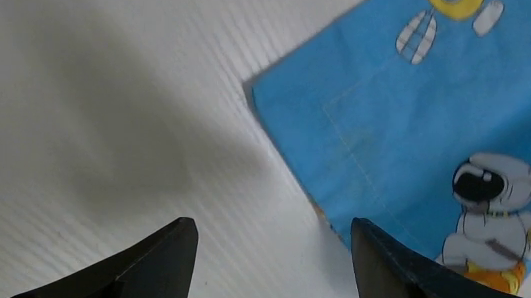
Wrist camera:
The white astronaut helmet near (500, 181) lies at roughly 19 cm from the camera.
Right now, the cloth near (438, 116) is 10 cm from the gripper tips.
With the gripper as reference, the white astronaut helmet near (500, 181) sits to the right.
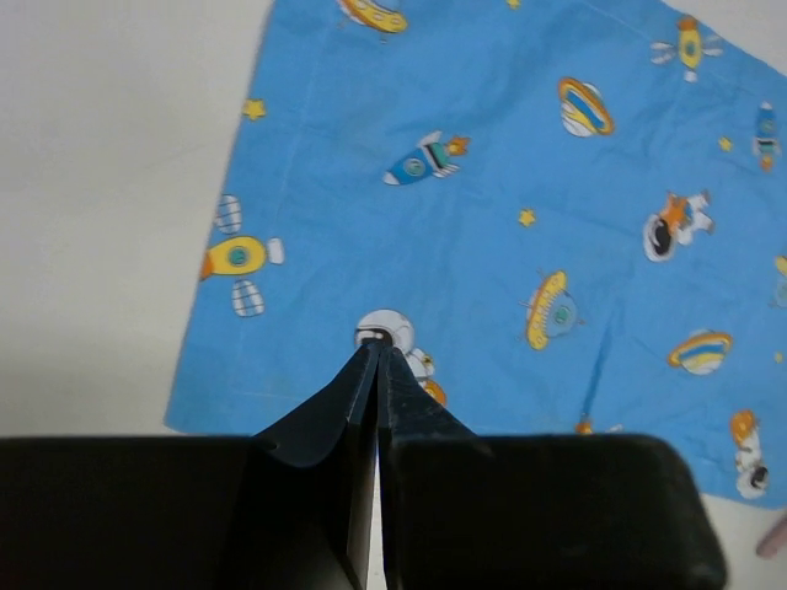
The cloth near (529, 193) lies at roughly 32 cm from the camera.
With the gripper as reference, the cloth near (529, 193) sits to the right.
